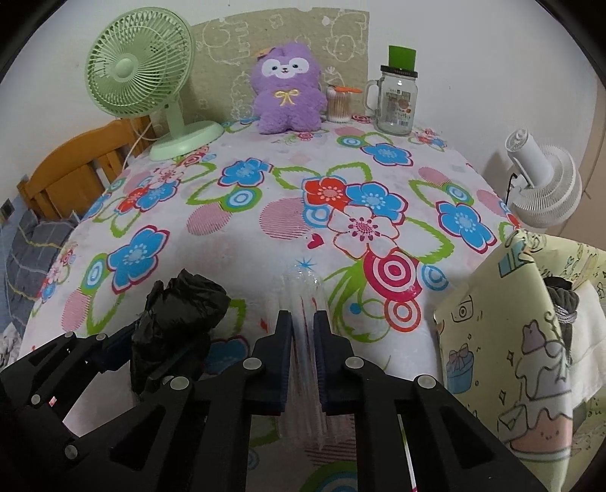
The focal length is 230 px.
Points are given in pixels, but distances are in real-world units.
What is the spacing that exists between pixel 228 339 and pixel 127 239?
197 mm

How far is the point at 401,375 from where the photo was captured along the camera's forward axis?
12.9 cm

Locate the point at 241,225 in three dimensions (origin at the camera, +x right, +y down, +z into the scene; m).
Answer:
(-0.059, -0.034, 0.226)

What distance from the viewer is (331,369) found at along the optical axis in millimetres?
77

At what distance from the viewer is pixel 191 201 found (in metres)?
0.264

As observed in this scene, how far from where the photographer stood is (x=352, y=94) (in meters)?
0.362

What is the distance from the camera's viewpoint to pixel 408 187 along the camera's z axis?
0.260 meters

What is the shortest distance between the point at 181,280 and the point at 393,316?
145 millimetres

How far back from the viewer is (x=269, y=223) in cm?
22.6

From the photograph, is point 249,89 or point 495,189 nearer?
point 249,89

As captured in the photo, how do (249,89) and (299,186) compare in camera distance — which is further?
(249,89)

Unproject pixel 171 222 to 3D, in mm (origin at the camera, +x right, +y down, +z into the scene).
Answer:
(-150, -43, 238)

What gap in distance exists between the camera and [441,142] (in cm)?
37.8

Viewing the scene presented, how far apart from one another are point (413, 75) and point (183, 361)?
50.0cm

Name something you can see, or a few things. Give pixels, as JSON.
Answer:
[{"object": "flattened clear plastic bag", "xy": [303, 298]}, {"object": "pale yellow cartoon-printed fabric bin", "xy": [503, 340]}]

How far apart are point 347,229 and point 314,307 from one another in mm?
102

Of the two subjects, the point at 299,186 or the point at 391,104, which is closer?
the point at 299,186

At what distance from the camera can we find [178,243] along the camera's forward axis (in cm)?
21.6
